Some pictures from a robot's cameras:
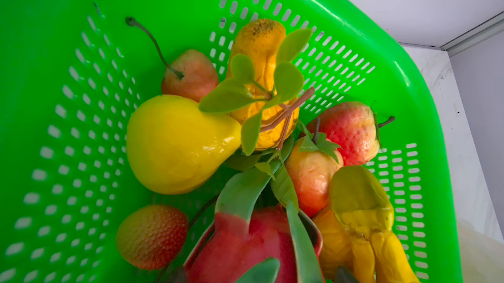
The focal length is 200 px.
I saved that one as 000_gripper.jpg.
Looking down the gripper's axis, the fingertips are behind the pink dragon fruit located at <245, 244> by 0.01 m.
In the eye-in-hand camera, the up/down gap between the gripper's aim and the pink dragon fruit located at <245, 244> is 0.01 m up.
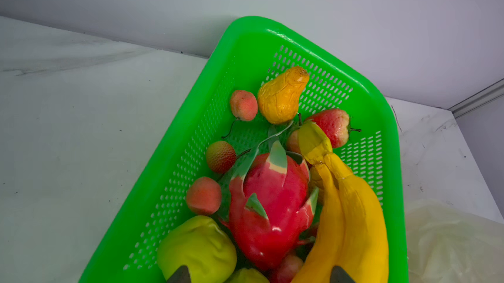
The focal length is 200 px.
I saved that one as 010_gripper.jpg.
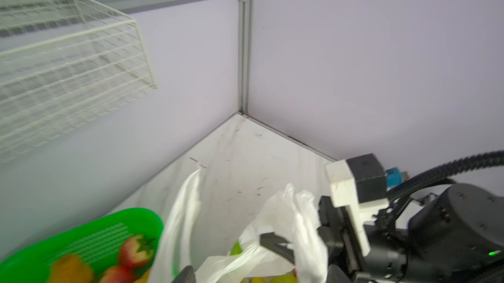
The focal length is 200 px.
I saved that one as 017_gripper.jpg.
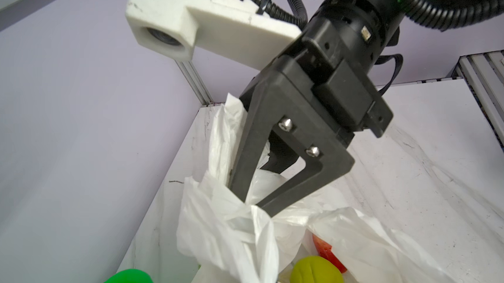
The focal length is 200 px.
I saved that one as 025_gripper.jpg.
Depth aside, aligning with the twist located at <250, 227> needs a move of 0.00 m to the left and 0.02 m up.
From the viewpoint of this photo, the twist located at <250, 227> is 0.10 m away.
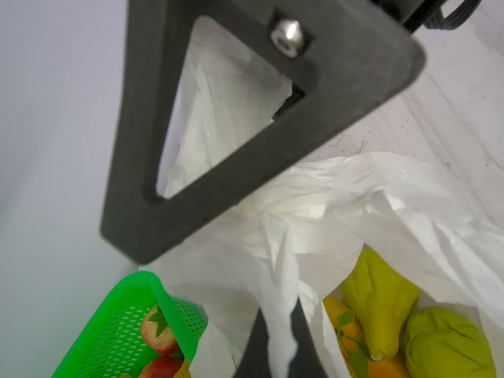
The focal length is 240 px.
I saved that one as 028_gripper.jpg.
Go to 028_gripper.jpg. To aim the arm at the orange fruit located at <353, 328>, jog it 0.07 m to the right and 0.14 m down.
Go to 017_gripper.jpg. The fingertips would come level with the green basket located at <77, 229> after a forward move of 0.21 m.
